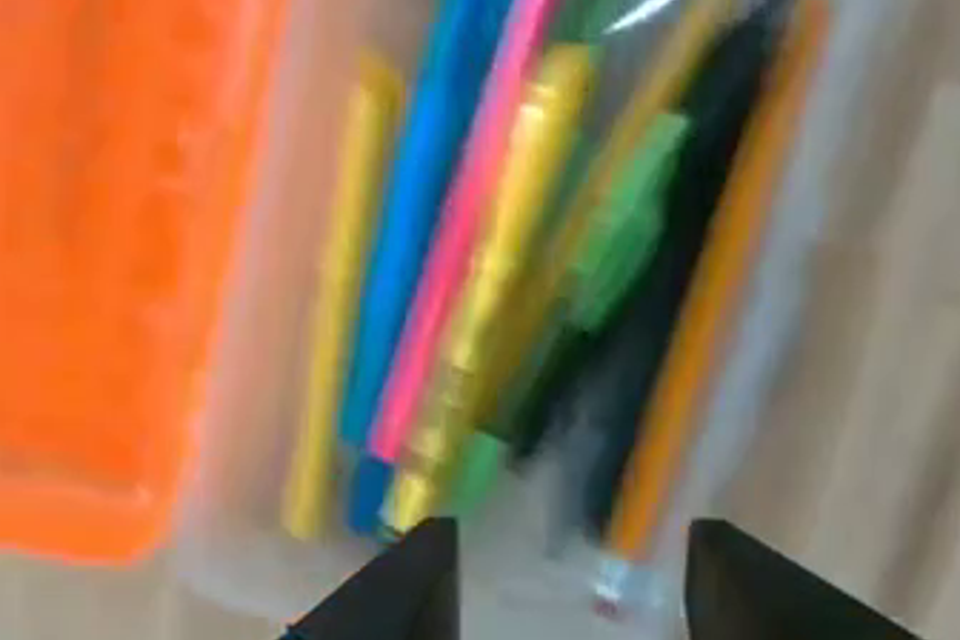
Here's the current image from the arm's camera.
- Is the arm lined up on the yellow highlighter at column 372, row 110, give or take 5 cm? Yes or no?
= no
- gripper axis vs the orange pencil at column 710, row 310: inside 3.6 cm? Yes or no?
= no
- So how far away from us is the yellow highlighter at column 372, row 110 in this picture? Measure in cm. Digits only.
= 23.9
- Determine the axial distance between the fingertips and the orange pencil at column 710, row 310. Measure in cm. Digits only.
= 15.1
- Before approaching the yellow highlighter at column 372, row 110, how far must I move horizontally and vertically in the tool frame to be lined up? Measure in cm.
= 4.4 left / 4.6 up
